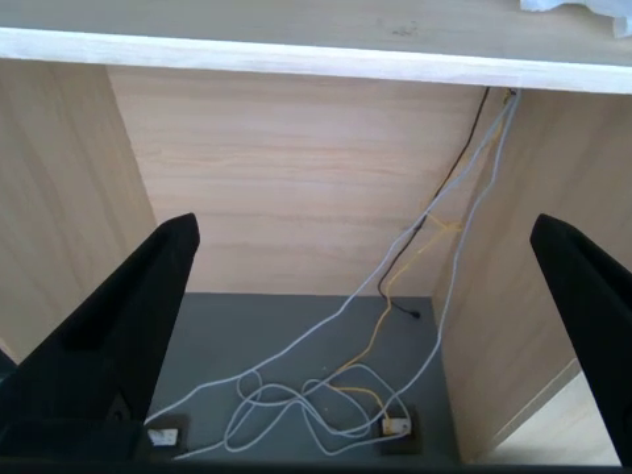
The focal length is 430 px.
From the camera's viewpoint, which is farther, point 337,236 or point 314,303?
point 314,303

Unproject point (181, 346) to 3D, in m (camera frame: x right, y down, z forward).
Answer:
(-0.344, 0.284, 1.146)

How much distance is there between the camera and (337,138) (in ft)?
2.885

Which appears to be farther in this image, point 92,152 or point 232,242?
point 232,242

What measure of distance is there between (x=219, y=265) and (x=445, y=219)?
585mm

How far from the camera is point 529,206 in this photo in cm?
73.2

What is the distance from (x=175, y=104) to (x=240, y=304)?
1.920ft

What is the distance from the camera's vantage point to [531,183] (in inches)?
28.69

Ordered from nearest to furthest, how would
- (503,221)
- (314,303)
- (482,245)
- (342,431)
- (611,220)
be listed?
(611,220) → (503,221) → (482,245) → (342,431) → (314,303)

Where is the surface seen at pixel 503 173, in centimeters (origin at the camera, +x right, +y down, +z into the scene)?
(35.9, -12.1, 82.7)

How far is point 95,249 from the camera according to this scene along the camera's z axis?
756 mm

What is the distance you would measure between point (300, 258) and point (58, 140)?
620 millimetres

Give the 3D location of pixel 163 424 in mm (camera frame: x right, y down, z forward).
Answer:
(-348, 434, 1027)

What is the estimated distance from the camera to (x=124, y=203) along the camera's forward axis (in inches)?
34.55

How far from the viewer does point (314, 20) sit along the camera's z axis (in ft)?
0.871

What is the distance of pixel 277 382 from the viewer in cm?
109.1

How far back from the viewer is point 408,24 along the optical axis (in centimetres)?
26.6

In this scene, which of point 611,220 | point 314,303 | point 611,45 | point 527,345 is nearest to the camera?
point 611,45

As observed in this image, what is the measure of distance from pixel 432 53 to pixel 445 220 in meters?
0.820

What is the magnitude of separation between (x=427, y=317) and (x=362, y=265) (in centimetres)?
24.4

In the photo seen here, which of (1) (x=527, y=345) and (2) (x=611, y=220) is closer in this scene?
(2) (x=611, y=220)

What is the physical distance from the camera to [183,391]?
107.1 cm

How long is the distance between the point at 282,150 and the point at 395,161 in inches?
9.22
